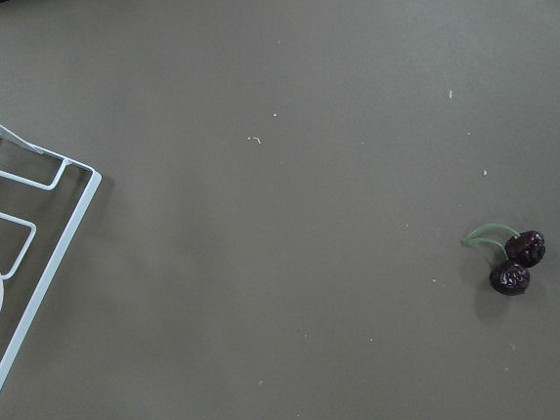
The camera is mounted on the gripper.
1. what depth is point [25, 94] at
Use metres.
0.378 m
2. What's the range from the camera to point [527, 276] in metres?
0.323 m
3. In this photo, does point [48, 18] lie less than 0.8 m from the point the shot was taken from? True or false?
true
4. Tell me the distance between point [255, 190] and point [422, 381]. Use metres.
0.187 m
